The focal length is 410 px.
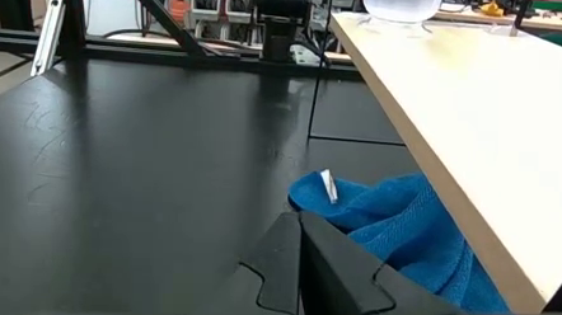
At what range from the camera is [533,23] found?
2276mm

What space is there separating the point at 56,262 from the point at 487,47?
38.8 centimetres

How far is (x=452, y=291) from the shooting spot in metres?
0.272

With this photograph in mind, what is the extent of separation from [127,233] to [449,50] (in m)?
0.299

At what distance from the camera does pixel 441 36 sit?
39.0cm

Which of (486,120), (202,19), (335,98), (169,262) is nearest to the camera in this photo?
(486,120)

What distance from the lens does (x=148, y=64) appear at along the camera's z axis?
0.718 m

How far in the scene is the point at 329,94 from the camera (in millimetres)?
664

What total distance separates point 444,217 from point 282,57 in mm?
494

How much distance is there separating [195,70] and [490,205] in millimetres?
638

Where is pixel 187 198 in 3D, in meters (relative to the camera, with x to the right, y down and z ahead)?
(-0.086, 0.038, 0.374)

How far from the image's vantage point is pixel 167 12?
0.721 meters

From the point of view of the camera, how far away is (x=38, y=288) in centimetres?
26.6

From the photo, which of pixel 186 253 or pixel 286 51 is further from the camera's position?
pixel 286 51

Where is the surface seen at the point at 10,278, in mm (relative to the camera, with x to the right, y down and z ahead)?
(-186, 84, 270)

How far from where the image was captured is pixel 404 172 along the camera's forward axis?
46.5cm

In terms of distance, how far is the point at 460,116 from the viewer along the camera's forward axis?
20.9 cm

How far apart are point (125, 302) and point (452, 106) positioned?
233mm

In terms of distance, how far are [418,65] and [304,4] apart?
1.421ft

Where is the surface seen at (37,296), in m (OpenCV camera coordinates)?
(-0.161, 0.092, 0.261)

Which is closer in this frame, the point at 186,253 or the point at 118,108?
the point at 186,253

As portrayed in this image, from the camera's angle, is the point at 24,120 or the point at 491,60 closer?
the point at 491,60

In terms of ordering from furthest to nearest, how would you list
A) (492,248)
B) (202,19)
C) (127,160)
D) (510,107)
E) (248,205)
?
(202,19)
(127,160)
(248,205)
(510,107)
(492,248)
